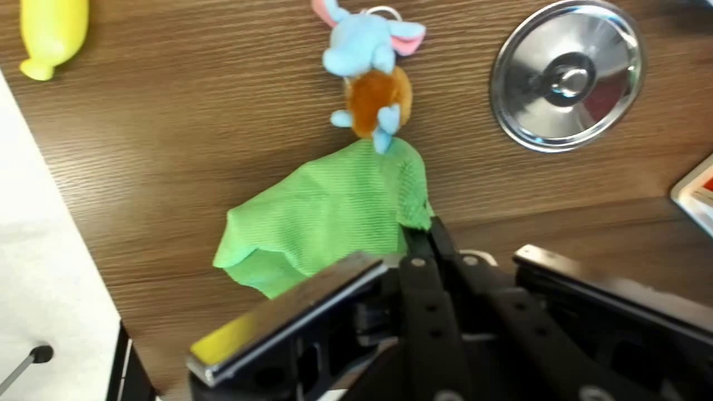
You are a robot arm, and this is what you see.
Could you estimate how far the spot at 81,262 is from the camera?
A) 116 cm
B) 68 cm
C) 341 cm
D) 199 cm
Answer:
A) 116 cm
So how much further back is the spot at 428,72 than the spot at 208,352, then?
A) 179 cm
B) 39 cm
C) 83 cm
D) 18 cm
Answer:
D) 18 cm
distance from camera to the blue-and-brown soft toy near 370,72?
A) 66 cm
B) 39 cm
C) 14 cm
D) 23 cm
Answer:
D) 23 cm
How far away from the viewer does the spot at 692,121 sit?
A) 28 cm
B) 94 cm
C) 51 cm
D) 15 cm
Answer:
A) 28 cm
